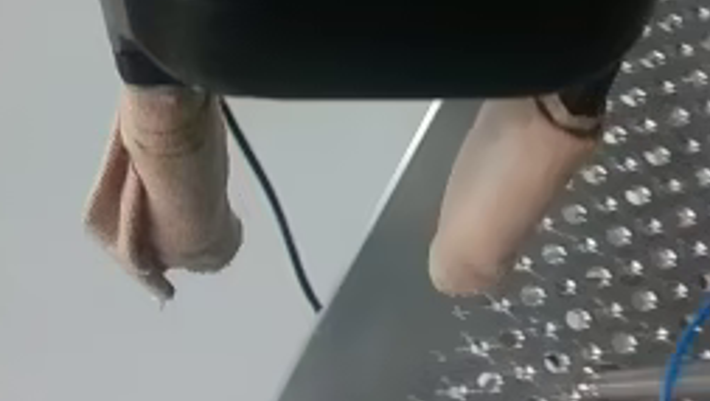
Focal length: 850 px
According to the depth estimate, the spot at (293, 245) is 401 millimeters from the camera.
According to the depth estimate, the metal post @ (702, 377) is 246 millimeters from the camera.
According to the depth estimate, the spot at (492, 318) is 360 millimeters from the camera.
